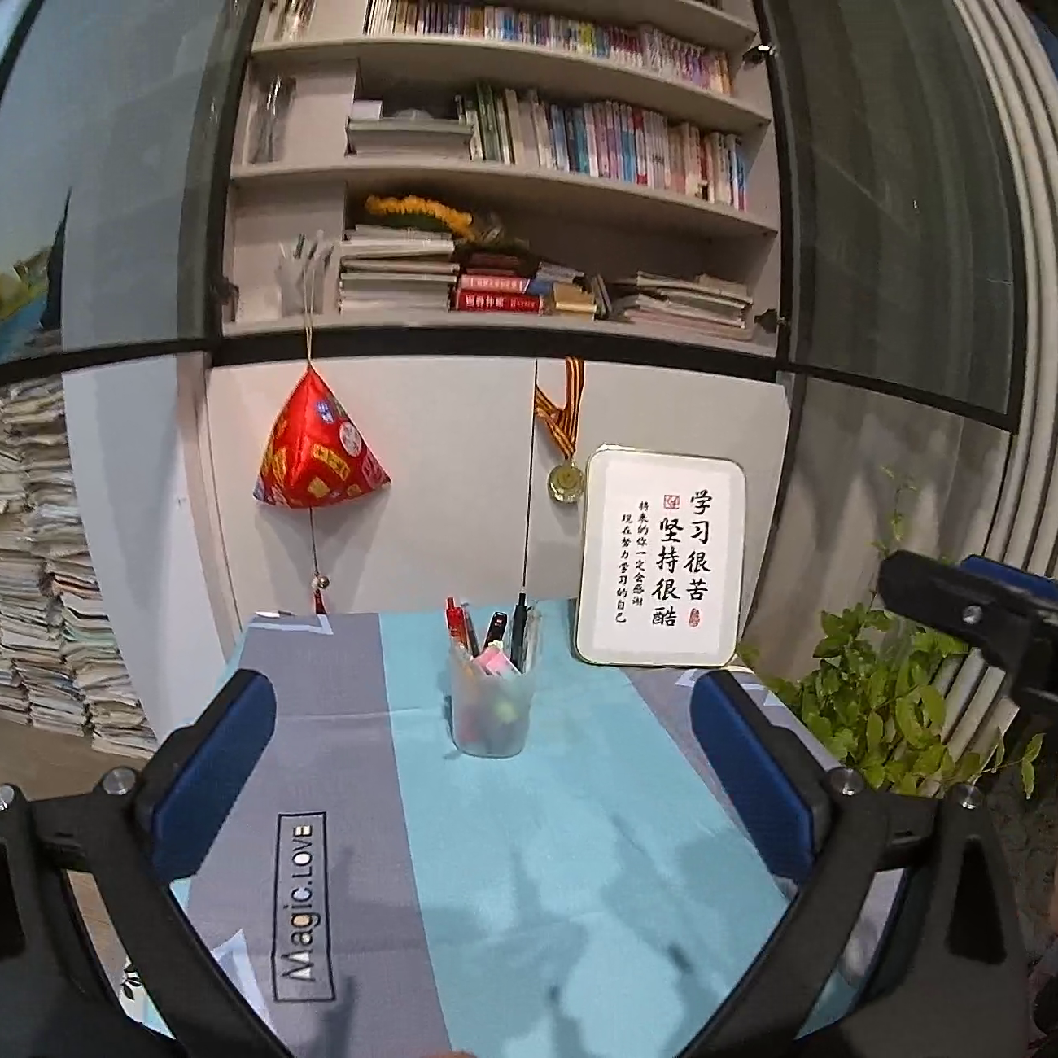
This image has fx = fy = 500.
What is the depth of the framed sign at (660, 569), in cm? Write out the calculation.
True span ≈ 23.7 cm
Edge pixels: (653, 665), (670, 454)
Span in pixels = √((670 - 653)² + (665 - 454)²) = 212 px
Distance = focal length · true span / span in pixels = 500 · 23.7 / 212 = 55.9 cm
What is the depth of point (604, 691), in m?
0.489
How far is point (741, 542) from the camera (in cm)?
52.3
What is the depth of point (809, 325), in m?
0.771
